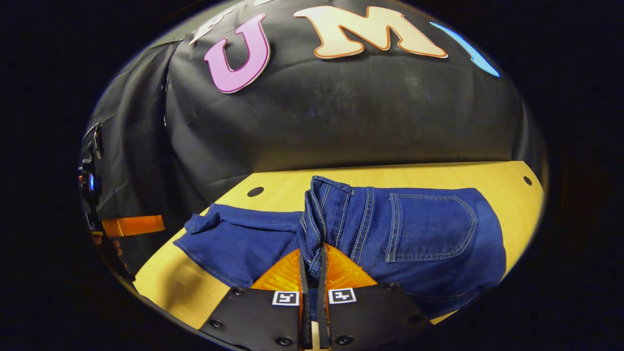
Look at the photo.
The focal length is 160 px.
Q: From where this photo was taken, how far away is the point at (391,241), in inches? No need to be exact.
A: It's roughly 5 in from the lens.
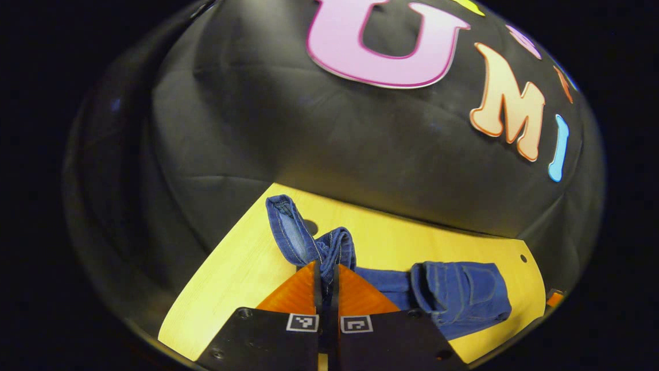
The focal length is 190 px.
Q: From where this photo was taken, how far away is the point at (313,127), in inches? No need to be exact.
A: It's roughly 11 in from the lens.
